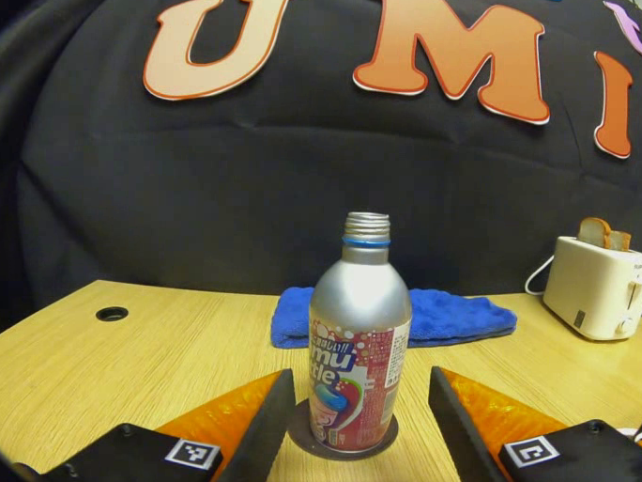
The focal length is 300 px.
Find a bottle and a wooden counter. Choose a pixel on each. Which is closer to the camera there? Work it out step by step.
Bottle: pixel (358, 346), depth: about 13.9 cm
Wooden counter: pixel (129, 355), depth: about 23.5 cm
Depths: 13.9 < 23.5
Answer: bottle
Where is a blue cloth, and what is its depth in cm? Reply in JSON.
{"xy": [443, 319], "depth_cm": 36.0}
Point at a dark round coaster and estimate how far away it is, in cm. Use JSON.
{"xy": [346, 454], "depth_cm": 16.0}
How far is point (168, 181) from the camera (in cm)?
38.0
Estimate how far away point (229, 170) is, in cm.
39.0
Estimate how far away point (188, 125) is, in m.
0.359
